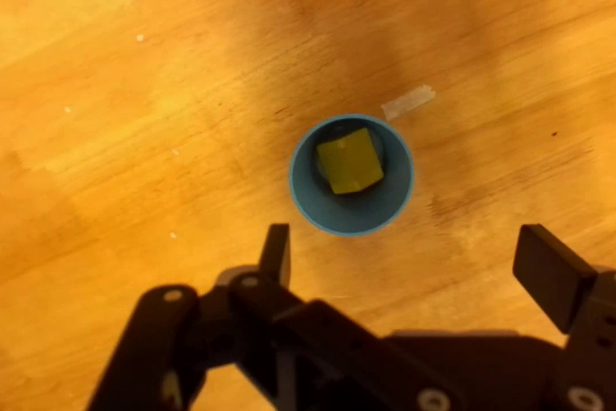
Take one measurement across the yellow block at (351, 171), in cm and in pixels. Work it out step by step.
Physical span ≈ 4.2 cm
Opposite edges: (339, 138), (359, 191)
Span in the image = √((359 − 339)² + (191 − 138)²) = 57 px
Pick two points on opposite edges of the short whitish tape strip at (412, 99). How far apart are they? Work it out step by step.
Physical span ≈ 4.3 cm
Opposite edges: (384, 114), (432, 89)
Span in the image = √((432 − 384)² + (114 − 89)²) = 54 px
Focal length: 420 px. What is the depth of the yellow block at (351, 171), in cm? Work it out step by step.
Distance from the camera = focal length × physical span / span in the image = 420 × 4.2 / 57 = 30.9 cm
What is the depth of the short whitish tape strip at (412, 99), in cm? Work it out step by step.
Distance from the camera = focal length × physical span / span in the image = 420 × 4.3 / 54 = 33.4 cm
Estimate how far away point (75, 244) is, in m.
0.385
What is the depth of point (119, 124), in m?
0.353
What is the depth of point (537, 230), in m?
0.150
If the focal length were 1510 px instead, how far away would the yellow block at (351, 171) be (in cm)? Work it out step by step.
Distance from the camera = focal length × physical span / span in the image = 1510 × 4.2 / 57 = 111.3 cm
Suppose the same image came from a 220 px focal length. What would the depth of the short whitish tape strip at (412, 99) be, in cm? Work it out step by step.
Distance from the camera = focal length × physical span / span in the image = 220 × 4.3 / 54 = 17.5 cm
